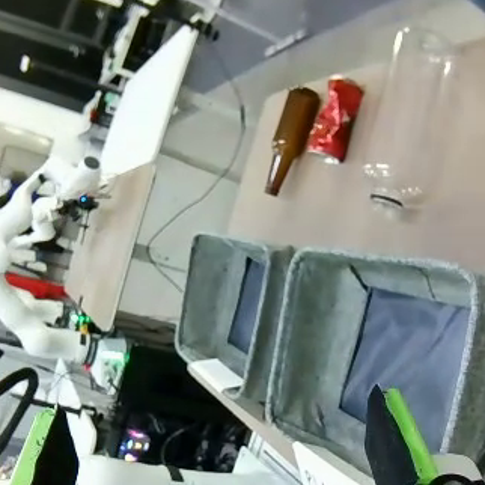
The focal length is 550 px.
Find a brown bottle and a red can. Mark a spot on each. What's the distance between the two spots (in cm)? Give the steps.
Brown bottle: pixel (300, 109), depth ≈ 89.8 cm
Red can: pixel (330, 131), depth ≈ 78.1 cm
Offset across the image ≈ 7.6 cm
Depth offset = 89.8 - 78.1 = 11.7 cm
Total distance = √(offset across the image² + depth offset²) = √(7.6² + 11.7²) = 14.0 cm
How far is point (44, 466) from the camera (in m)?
0.119
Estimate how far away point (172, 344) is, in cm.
212.9
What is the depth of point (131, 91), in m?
2.626
